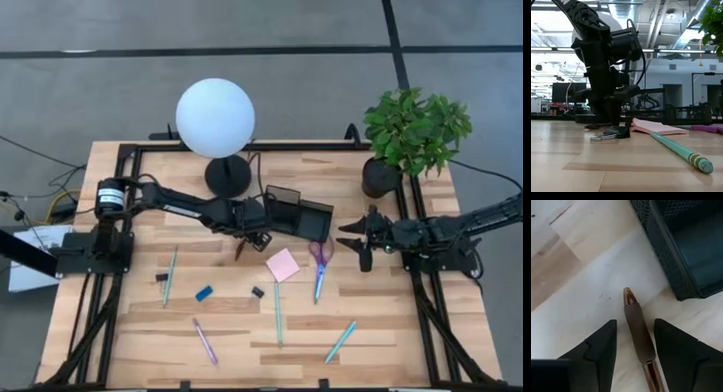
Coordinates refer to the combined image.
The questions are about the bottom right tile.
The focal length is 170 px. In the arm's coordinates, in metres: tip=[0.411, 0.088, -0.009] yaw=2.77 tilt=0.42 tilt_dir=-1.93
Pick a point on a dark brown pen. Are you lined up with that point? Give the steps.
Dark brown pen: at (633, 320)
Where the gripper would land: (637, 327)
Error right in the picture ≈ -0.003 m
Error up in the picture ≈ 0.005 m
Picture right, in the arm's axes = (cos(yaw), sin(yaw)) = (cos(2.77), sin(2.77)) = (-0.932, 0.363)
Picture up, in the arm's axes = (-sin(yaw), cos(yaw)) = (-0.363, -0.932)
Move = error right · picture right + error up · picture up = -0.003 · (-0.932, 0.363) + 0.005 · (-0.363, -0.932) = (0.001, -0.006) m
Target = tip + move = (0.411, 0.088) + (0.001, -0.006) = (0.412, 0.082) m
Distance to move = √(0.001² + (-0.006)²) = 0.006 m
Lined up (within 0.02 m)? 0.006 < 0.02, so yes
